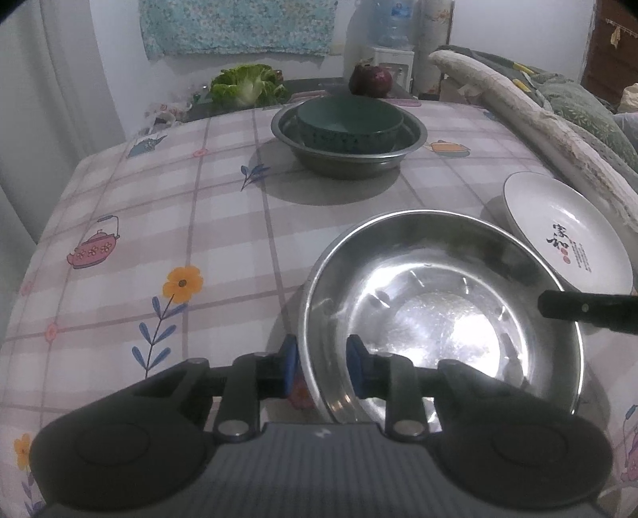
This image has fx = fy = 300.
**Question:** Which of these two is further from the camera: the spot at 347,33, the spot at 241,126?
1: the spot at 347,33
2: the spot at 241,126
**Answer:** 1: the spot at 347,33

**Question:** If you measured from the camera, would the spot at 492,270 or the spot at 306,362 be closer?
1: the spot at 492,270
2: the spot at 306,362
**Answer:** 2: the spot at 306,362

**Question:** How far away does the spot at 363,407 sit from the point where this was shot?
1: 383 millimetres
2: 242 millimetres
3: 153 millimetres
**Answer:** 3: 153 millimetres

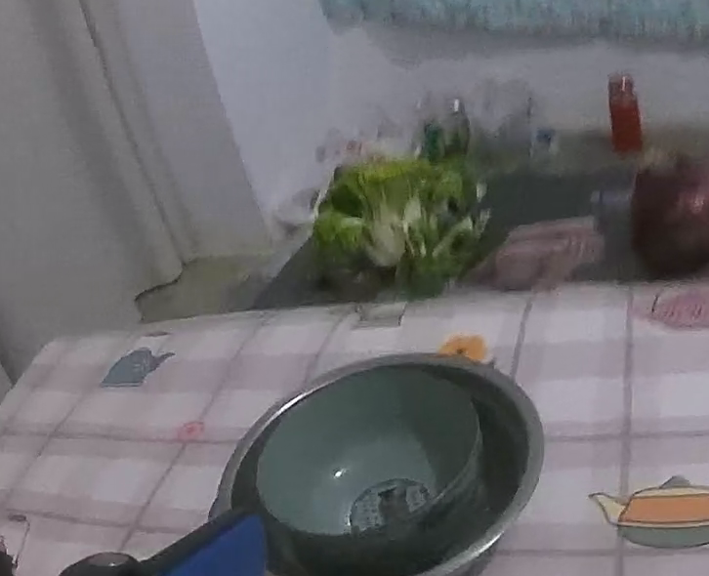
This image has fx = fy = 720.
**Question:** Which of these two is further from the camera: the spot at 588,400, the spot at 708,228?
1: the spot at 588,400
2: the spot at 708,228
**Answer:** 2: the spot at 708,228

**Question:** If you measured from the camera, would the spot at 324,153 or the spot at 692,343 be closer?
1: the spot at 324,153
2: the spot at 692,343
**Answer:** 2: the spot at 692,343

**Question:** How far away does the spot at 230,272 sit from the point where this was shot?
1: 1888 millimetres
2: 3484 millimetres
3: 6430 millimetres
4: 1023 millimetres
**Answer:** 1: 1888 millimetres

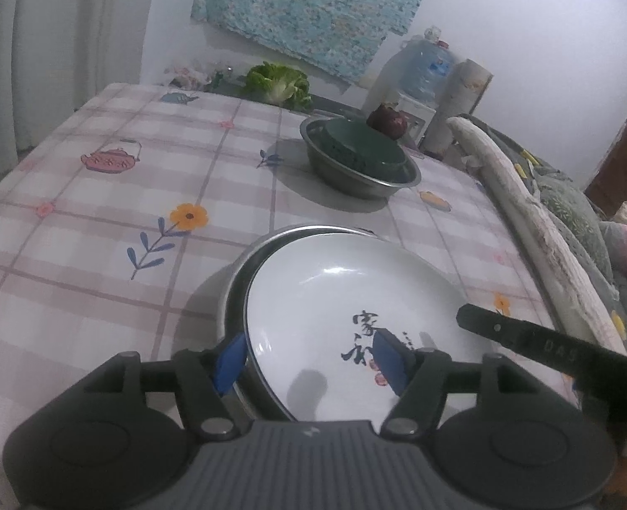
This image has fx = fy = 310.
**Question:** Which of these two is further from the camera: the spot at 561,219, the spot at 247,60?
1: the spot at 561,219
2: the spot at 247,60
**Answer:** 2: the spot at 247,60

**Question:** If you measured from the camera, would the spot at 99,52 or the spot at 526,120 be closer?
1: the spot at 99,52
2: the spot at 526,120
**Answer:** 1: the spot at 99,52

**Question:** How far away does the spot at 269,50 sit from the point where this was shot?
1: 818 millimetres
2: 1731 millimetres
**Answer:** 2: 1731 millimetres

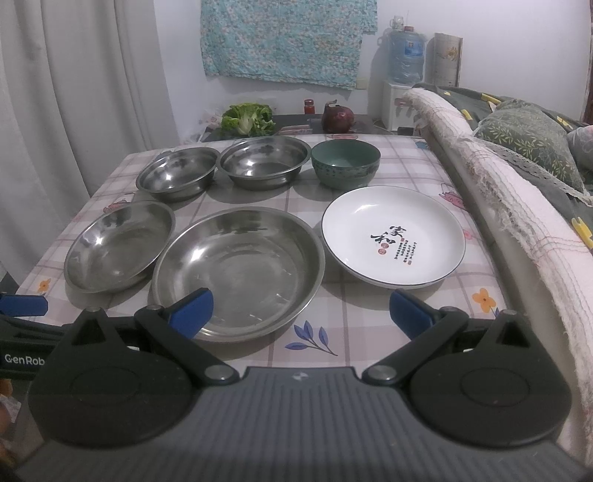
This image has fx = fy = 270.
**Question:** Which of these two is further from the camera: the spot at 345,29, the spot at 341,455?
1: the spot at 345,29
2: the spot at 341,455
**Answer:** 1: the spot at 345,29

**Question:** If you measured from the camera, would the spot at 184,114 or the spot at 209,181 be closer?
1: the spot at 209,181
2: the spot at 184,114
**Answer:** 1: the spot at 209,181

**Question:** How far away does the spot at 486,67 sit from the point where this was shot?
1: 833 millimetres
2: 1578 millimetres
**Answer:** 2: 1578 millimetres

